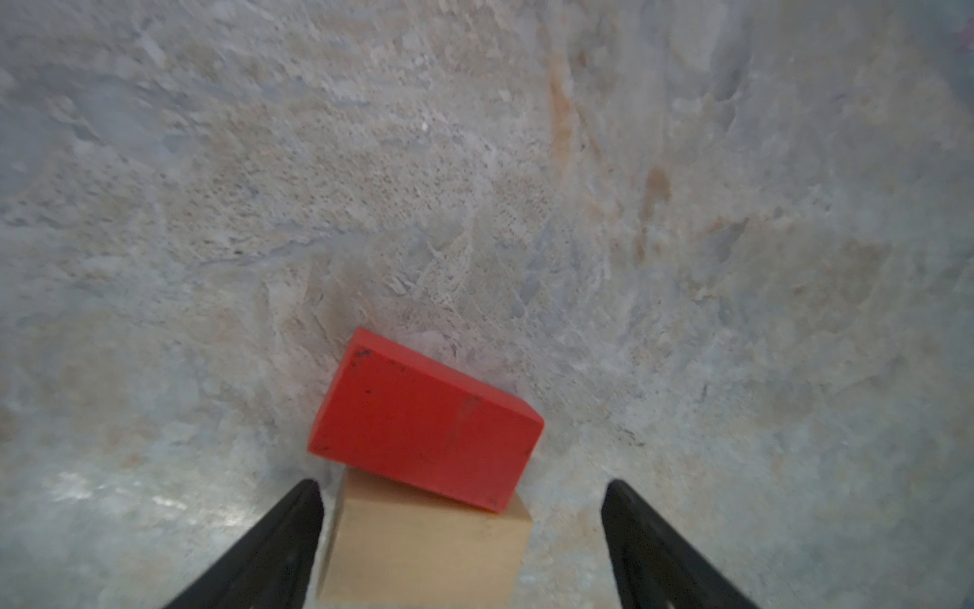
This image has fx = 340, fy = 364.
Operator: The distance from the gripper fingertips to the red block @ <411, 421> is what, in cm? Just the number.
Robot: 3
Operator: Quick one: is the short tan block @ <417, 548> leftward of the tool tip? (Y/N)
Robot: Y
